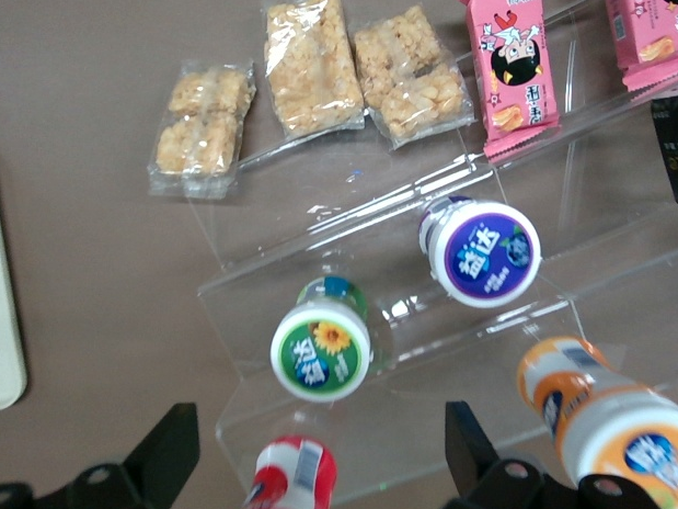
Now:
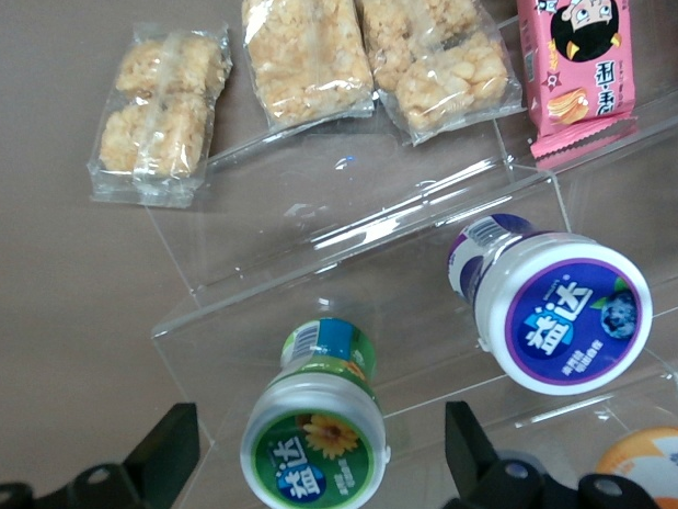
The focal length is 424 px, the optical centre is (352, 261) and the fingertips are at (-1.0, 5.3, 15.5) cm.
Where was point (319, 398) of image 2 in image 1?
[323, 312]
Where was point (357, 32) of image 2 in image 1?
[351, 65]
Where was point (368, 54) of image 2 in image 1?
[360, 81]
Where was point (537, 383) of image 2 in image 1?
[468, 298]
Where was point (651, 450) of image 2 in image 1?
[552, 348]
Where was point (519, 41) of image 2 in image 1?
[473, 70]
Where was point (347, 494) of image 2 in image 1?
[343, 380]
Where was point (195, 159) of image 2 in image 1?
[228, 162]
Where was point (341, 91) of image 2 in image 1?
[339, 109]
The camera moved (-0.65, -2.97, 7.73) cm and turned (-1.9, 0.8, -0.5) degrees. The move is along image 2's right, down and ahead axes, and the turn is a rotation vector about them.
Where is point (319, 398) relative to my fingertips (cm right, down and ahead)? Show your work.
In image 1: (323, 312)
Lens distortion: small
Without the rotation = (323, 312) rotated by (1.9, -0.8, 0.5) degrees = (317, 298)
Parallax in y = 298 − 398 = -100 px
Pixels from centre = 298 − 261 = 37 px
Depth = (focal length × move down − pixels from centre × move ahead) / parallax = (424 × (-2.97) − 37 × 7.73) / (-100) = (-1259.28 − 286.01) / (-100) = -1545.29 / (-100) = 15.5 cm
Right of the camera = (x − centre x) × depth / focal length = (319 − 352) × 15.5 / 424 = -1.2 cm
Down from the camera = (y − centre y) × depth / focal length = (398 − 261) × 15.5 / 424 = 5.0 cm
Offset = (right, down, depth) − fingertips = (-1.2, 5.0, 15.5) − (-1.0, 5.3, 15.5) = (-0.2, -0.3, 0.0) cm
Between the fingers? yes
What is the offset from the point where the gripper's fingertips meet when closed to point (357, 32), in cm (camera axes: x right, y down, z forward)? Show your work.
In image 1: (351, 65)
Lens distortion: small
Without the rotation = (351, 65) rotated by (1.9, -0.8, 0.5) degrees = (347, 48)
Parallax in y = 48 − 32 = 16 px
Pixels from centre = 48 − 261 = -213 px
Depth = (focal length × move down − pixels from centre × move ahead) / parallax = (424 × (-2.97) − (-213) × 7.73) / 16 = (-1259.28 − (-1646.49)) / 16 = 387.21 / 16 = 24.2 cm
Right of the camera = (x − centre x) × depth / focal length = (357 − 352) × 24.2 / 424 = 0.3 cm
Down from the camera = (y − centre y) × depth / focal length = (32 − 261) × 24.2 / 424 = -13.1 cm
Offset = (right, down, depth) − fingertips = (0.3, -13.1, 24.2) − (-1.0, 5.3, 15.5) = (1.3, -18.4, 8.7) cm
Between the fingers? no
